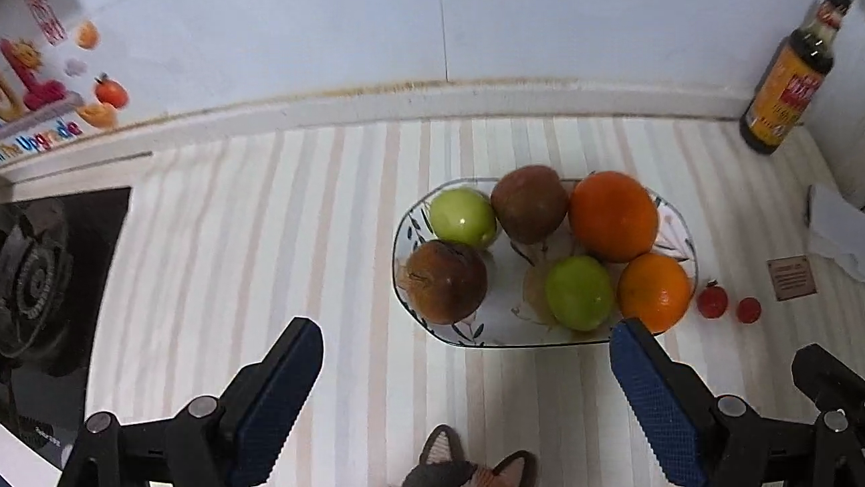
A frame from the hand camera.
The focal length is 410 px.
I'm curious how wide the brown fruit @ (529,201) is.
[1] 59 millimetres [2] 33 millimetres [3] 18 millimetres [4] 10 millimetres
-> [1] 59 millimetres
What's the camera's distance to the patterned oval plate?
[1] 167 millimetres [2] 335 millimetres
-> [2] 335 millimetres
